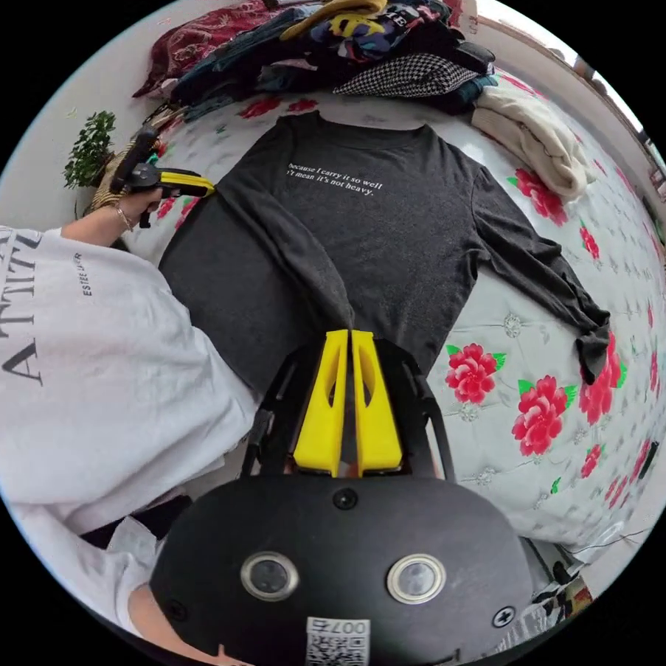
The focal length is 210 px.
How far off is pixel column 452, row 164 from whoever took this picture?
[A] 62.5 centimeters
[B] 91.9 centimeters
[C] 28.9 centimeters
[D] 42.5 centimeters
[C]
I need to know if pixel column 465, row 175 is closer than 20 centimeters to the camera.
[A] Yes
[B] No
[B]
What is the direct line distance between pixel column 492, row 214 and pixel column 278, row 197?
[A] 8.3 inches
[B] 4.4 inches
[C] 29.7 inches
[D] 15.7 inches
[D]
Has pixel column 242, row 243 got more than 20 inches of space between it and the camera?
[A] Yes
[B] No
[B]
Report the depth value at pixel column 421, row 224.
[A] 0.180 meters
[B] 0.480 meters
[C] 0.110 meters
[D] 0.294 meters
[D]
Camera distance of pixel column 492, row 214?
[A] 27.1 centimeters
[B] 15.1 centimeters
[A]
